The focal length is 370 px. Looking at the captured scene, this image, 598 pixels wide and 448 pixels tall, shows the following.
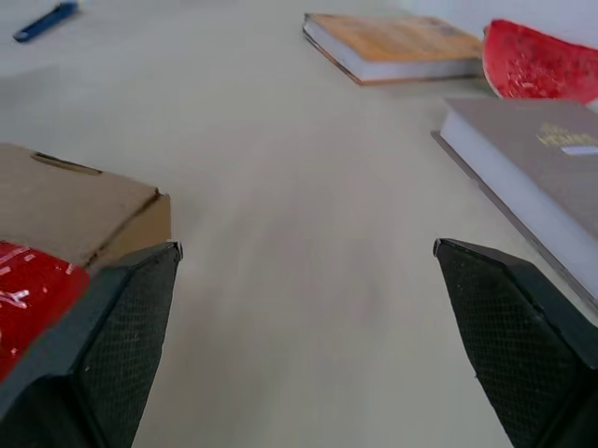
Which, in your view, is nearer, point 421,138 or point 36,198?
point 36,198

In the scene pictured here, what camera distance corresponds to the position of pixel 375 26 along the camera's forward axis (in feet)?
1.621

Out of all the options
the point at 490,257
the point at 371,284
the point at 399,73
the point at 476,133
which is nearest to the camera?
the point at 490,257

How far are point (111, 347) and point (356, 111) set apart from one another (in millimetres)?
337

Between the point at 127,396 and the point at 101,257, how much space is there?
0.267 ft

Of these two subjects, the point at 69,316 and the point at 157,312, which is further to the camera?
the point at 157,312

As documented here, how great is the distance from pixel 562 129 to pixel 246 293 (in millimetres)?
321

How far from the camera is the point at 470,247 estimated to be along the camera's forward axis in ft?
0.287

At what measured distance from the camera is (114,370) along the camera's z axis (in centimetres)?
6.3

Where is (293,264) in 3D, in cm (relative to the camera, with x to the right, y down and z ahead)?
(0.1, 2.3, 20.9)

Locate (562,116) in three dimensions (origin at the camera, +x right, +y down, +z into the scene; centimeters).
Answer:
(25.9, -10.3, 35.0)

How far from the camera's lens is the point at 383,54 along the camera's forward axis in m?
0.420

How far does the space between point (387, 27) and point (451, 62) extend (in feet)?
0.355

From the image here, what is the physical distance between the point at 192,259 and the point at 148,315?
127 mm

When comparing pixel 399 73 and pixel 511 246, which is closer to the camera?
pixel 511 246

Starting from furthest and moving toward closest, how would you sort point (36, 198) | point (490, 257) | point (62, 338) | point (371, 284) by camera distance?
1. point (371, 284)
2. point (36, 198)
3. point (490, 257)
4. point (62, 338)

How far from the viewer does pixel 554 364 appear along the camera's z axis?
0.193 ft

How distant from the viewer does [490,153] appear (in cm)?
29.5

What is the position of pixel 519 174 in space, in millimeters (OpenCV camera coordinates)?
(168, -36, 272)

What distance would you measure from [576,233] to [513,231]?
36 mm

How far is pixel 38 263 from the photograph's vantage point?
123 mm

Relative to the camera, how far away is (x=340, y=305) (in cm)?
19.3

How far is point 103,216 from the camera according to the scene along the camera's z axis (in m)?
0.146
